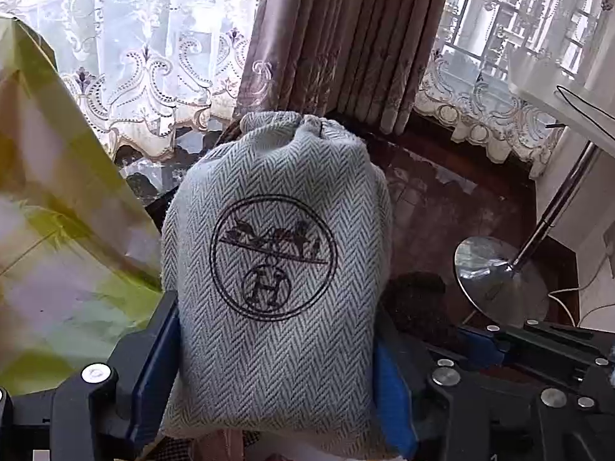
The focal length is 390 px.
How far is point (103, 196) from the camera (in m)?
0.29
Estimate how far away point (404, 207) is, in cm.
158.8
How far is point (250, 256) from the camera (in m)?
0.10
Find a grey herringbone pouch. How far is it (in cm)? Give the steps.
Location: (277, 230)
Edge pixels: (162, 282), (382, 285)
Apparent span = sqrt((382 - 162)^2 + (285 - 282)^2) = 220 px
Physical span ≈ 6.2 cm
Depth = focal length * physical span / apparent span = 390 * 6.2 / 220 = 11.0 cm
